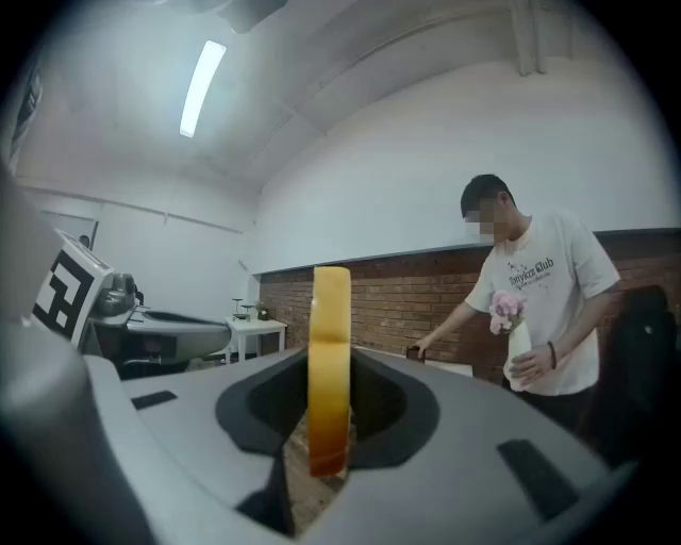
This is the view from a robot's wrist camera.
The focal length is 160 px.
Prompt: In this photo, does the point at column 404, row 353 lie less than 50 centimetres from the point the shot was taken from? Answer in JSON.
Response: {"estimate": false}

Prompt: Estimate the distance from the camera to the point at column 259, row 349. [centimetres] Answer in JSON.
Response: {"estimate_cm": 223}

Prompt: Looking at this photo, what's the depth of the point at column 412, row 356 (centimetres)? Answer in JSON.
Response: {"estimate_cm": 80}

Prompt: From the point at column 261, row 257, how far is the point at column 229, row 271 (centimetres)? Answer in JSON.
Response: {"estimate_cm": 59}

Prompt: Say the depth of the point at column 261, row 257. [centimetres] Answer in JSON.
Response: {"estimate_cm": 221}

Prompt: How far off is the point at column 322, row 252 from whoever took this picture (centimetres)? Answer in JSON.
Response: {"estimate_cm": 138}

